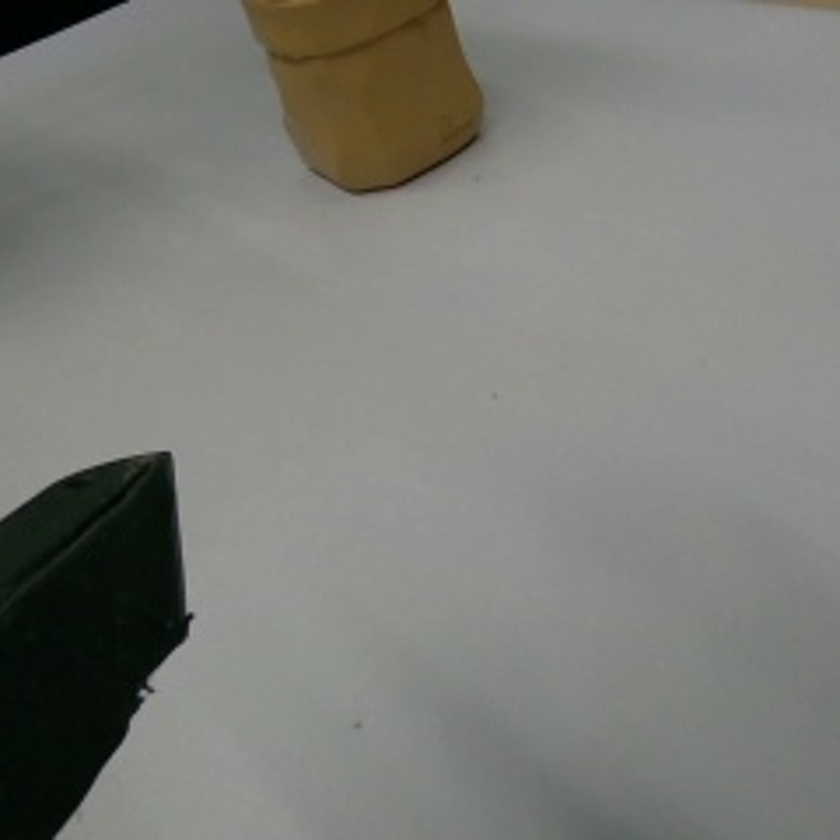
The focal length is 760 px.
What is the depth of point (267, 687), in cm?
17.5
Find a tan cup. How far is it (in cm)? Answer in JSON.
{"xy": [369, 82], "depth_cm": 28.7}
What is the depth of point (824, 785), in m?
0.138
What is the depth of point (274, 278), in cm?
29.1
